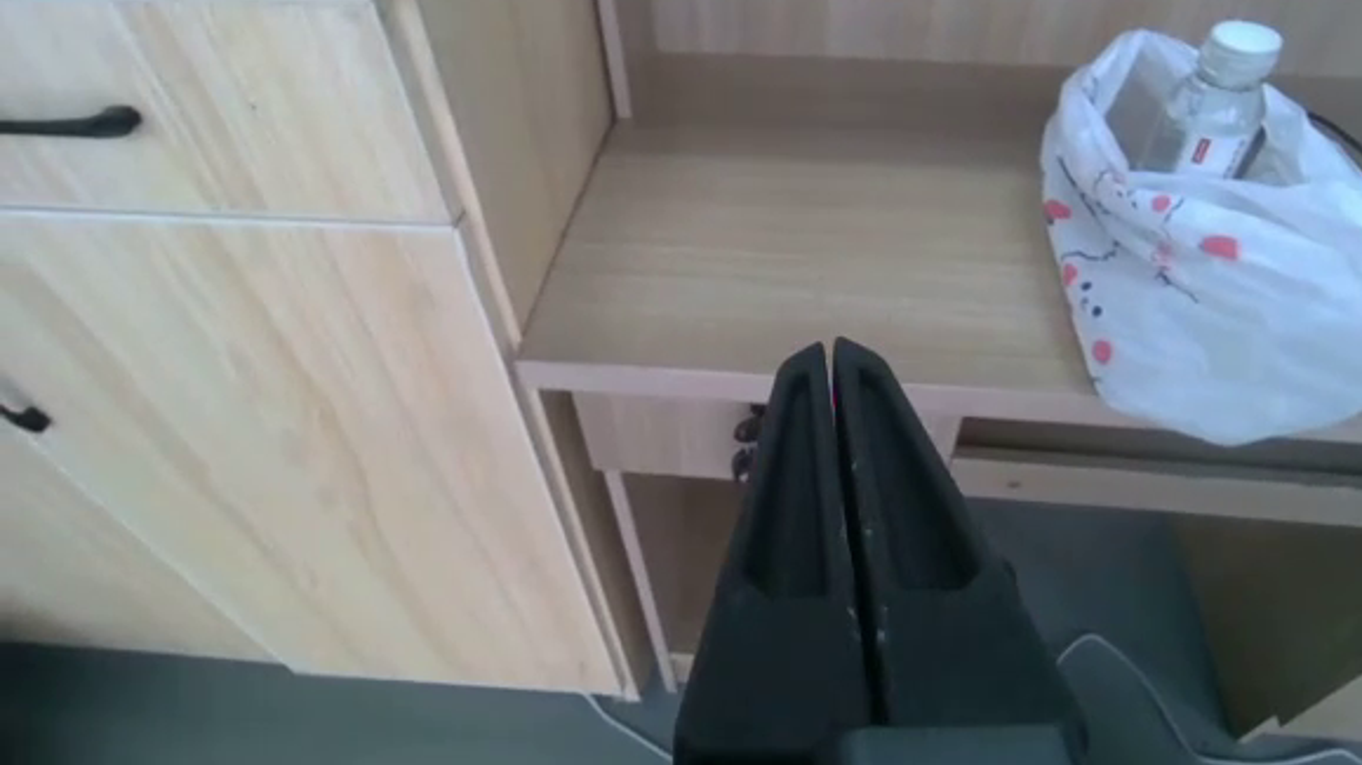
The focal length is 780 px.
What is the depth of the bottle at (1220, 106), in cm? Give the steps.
Actual size: about 5.4 cm
Edges: (1176, 84), (1262, 128)
Size in the image = sqrt((1262 - 1176)^2 + (128 - 84)^2) = 97 px
Distance from the camera = focal length * actual size / size in the image = 780 * 5.4 / 97 = 43.4 cm
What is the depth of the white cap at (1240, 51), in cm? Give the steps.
Actual size: about 3.4 cm
Edges: (1240, 22), (1240, 85)
Size in the image = 85 - 22 = 63 px
Distance from the camera = focal length * actual size / size in the image = 780 * 3.4 / 63 = 42.1 cm
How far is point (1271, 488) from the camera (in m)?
0.569
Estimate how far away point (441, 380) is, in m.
0.521
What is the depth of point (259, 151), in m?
0.403
